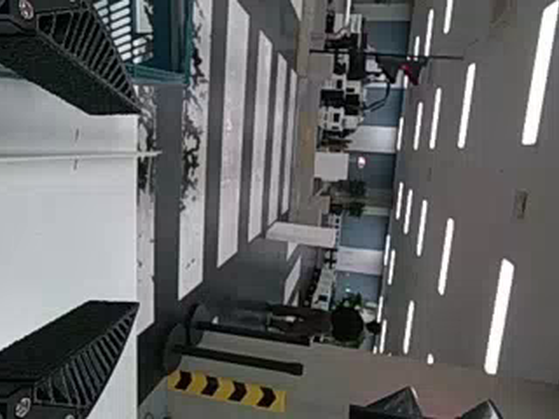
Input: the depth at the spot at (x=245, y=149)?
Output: About 375.7 centimeters.
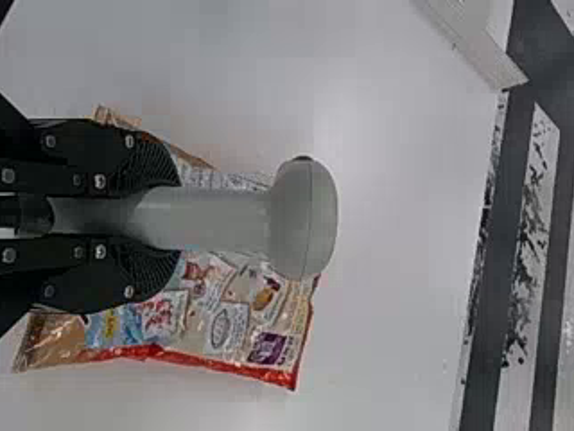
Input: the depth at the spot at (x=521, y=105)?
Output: About 230.1 centimeters.
